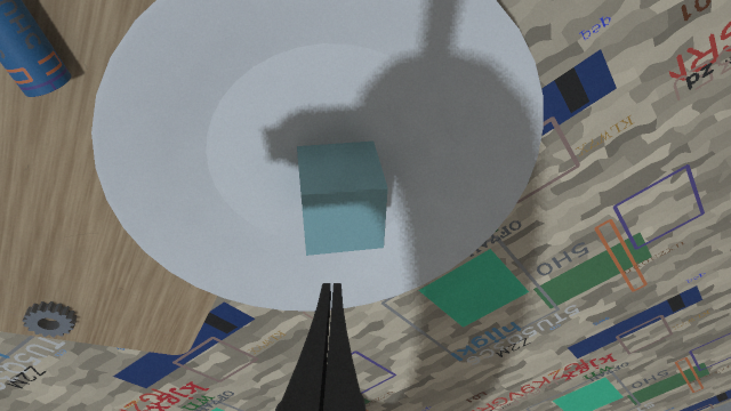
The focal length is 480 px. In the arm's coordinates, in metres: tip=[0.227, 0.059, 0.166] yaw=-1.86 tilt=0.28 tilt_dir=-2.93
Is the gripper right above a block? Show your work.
Block: pixel (342, 196)
Going straight down, the gripper lands at: (310, 124)
Error right in the picture ≈ 0.012 m
Error up in the picture ≈ -0.016 m
Picture right, in the arm's axes = (cos(yaw), sin(yaw)) = (cos(-1.86), sin(-1.86)) = (-0.285, -0.958)
Picture up, in the arm's axes = (-sin(yaw), cos(yaw)) = (0.958, -0.285)
Move = error right · picture right + error up · picture up = 0.012 · (-0.285, -0.958) + (-0.016) · (0.958, -0.285) = (-0.019, -0.007) m
Goal = tip + move = (0.227, 0.059) + (-0.019, -0.007) = (0.208, 0.052) m
Length of the move = √((-0.019)² + (-0.007)²) = 0.02025 m
Lined up (within 0.02 m)? 0.02025 ≥ 0.02, so no
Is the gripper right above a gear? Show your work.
Gear: pixel (53, 312)
Going straight down, the gripper lands at: (310, 124)
Error right in the picture ≈ -0.183 m
Error up in the picture ≈ -0.126 m
Picture right, in the arm's axes = (cos(yaw), sin(yaw)) = (cos(-1.86), sin(-1.86)) = (-0.285, -0.958)
Picture up, in the arm's axes = (-sin(yaw), cos(yaw)) = (0.958, -0.285)
Move = error right · picture right + error up · picture up = -0.183 · (-0.285, -0.958) + (-0.126) · (0.958, -0.285) = (-0.069, 0.211) m
Goal = tip + move = (0.227, 0.059) + (-0.069, 0.211) = (0.158, 0.270) m
Length of the move = √((-0.069)² + 0.211²) = 0.222 m
Lined up (within 0.02 m)? 0.222 ≥ 0.02, so no
